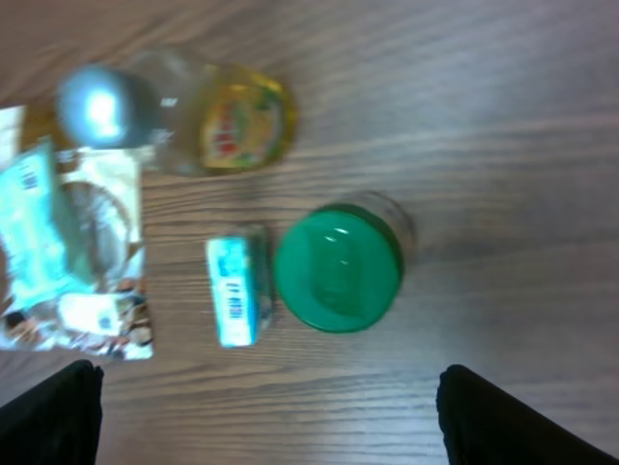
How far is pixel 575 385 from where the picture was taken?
26.9 centimetres

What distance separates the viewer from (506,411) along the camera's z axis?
7.2cm

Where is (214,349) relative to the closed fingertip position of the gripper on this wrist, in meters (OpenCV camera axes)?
(-0.073, 0.064, 0.254)

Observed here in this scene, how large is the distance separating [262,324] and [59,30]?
300 mm

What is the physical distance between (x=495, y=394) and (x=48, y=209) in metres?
0.340

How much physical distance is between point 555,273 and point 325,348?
0.159 meters

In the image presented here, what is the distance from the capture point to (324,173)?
11.52 inches

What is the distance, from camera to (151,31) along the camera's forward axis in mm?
312

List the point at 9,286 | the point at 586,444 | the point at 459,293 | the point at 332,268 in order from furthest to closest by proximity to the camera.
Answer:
the point at 9,286 > the point at 459,293 > the point at 332,268 > the point at 586,444

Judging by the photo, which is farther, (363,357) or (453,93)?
(363,357)

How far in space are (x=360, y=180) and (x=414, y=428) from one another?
0.182 meters

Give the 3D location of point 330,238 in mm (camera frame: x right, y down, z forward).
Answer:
(10, 3, 212)

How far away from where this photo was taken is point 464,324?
283 mm

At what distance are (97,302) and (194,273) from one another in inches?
3.50

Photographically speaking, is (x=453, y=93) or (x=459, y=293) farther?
(x=459, y=293)

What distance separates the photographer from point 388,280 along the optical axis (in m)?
0.208

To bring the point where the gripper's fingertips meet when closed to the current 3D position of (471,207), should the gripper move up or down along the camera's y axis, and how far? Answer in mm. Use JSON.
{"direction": "up", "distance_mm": 50}

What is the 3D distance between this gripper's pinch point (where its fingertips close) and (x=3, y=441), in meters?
0.053

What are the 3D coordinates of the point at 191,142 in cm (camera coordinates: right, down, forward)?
(-5.4, -4.1, 18.7)

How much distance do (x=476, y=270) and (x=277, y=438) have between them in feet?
0.688

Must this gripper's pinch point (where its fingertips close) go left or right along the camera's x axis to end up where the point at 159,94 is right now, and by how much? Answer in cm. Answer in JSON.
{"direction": "left", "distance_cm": 5.3}

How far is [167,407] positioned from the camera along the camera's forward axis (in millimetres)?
377

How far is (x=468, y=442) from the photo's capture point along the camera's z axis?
8.3 centimetres

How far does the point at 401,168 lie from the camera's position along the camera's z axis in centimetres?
27.6

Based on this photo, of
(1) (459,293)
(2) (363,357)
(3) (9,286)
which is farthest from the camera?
(3) (9,286)

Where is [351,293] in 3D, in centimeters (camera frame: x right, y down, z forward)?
(2.1, 3.1, 21.5)

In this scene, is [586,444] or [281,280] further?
[281,280]
